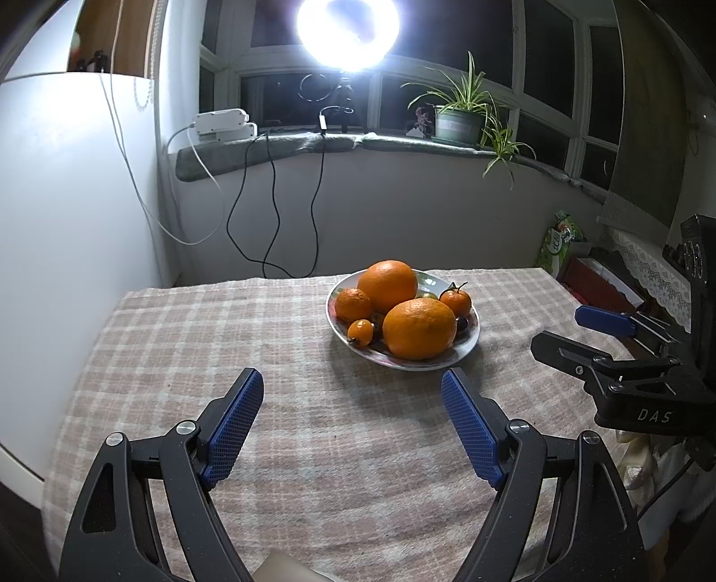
Question: Which is further off, the spot at pixel 337,90 or the checked tablecloth @ 188,340? Use a full sentence.
Answer: From the camera's viewpoint, the farther of the spot at pixel 337,90 and the checked tablecloth @ 188,340 is the spot at pixel 337,90.

Question: Ranking the spot at pixel 463,181 and the tiny orange tomato @ 360,331 by distance from the camera, which comes out farther? Use a full sentence.
Answer: As for the spot at pixel 463,181 and the tiny orange tomato @ 360,331, the farther away is the spot at pixel 463,181.

Question: Which lies at the greater depth: the spot at pixel 569,234 or the white patterned plate @ 471,338? Use a full sentence.
Answer: Of the spot at pixel 569,234 and the white patterned plate @ 471,338, the one with the larger depth is the spot at pixel 569,234.

Question: I want to know how far the white patterned plate @ 471,338 is from the tiny orange tomato @ 360,331. Measure in millimetres. Use a full sentence.
Answer: The vector from the white patterned plate @ 471,338 to the tiny orange tomato @ 360,331 has a length of 123mm.

Question: Range to the spot at pixel 365,158? Measure in millimetres. Use a full sentence.
Answer: The camera sees the spot at pixel 365,158 at a depth of 576mm.

Question: Is it the spot at pixel 137,254 or the spot at pixel 580,204 that's farther from the camera? Use a full sentence.
Answer: Given the spot at pixel 137,254 and the spot at pixel 580,204, the farther one from the lens is the spot at pixel 580,204.

Question: Need depth of the spot at pixel 478,378 from the camera. Measure in millimetres. Use a full sentence.
Answer: The depth of the spot at pixel 478,378 is 265mm.

Question: The spot at pixel 137,254 is how far from the checked tablecloth @ 188,340? Measure in millimetres. Use a full sentence.
Answer: The checked tablecloth @ 188,340 and the spot at pixel 137,254 are 301mm apart.

